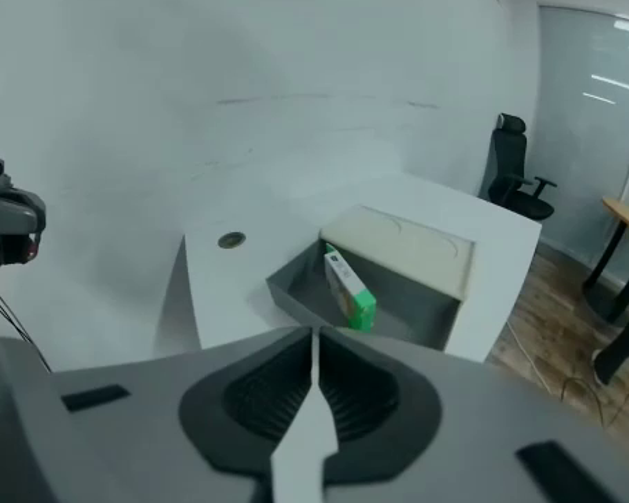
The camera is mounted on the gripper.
Depth reading at the bandage box seen at (350, 283)?
10.0 in
The surface at (252, 119) is how far from the camera?
17.9 in
The surface at (414, 61) or the surface at (234, 166): which one is farther away from the camera?
the surface at (414, 61)
Could you work out the distance between the bandage box seen at (350, 283) and the surface at (458, 53)?
52.9 in
